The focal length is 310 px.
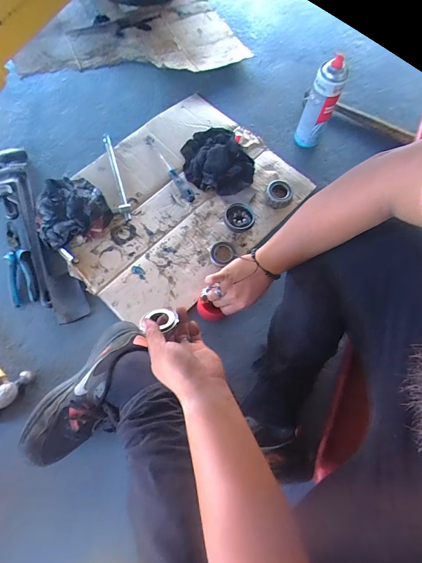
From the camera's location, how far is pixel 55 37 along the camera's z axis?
92.6 cm

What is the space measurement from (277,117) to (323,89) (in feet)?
0.677

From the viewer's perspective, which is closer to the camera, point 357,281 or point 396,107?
point 357,281

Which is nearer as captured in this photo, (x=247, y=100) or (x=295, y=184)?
(x=295, y=184)

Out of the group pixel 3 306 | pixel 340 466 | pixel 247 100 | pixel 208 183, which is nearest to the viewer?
pixel 340 466

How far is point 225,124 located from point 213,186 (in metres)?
0.198

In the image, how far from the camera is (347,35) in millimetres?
939

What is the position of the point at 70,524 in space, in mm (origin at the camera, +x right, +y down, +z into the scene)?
(-241, 418, 538)

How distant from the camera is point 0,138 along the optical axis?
31.66 inches

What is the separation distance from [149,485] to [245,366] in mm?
303

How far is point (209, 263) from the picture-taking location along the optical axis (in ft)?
2.339

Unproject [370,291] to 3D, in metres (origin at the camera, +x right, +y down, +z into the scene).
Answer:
(0.254, 0.016, 0.500)

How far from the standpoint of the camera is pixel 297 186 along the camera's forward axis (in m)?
0.790

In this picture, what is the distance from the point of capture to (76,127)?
826 millimetres

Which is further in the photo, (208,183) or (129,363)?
(208,183)

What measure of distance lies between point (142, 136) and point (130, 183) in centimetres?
14.5

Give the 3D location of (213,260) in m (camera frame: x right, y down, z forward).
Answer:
(0.006, -0.048, 0.707)

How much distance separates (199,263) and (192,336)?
0.877 ft

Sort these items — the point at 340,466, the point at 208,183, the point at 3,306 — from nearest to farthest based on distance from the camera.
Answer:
1. the point at 340,466
2. the point at 3,306
3. the point at 208,183

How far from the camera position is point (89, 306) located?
26.59 inches

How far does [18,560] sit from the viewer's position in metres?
0.532

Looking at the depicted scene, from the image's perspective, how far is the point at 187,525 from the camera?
37.4cm

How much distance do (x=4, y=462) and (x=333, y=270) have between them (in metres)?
0.672
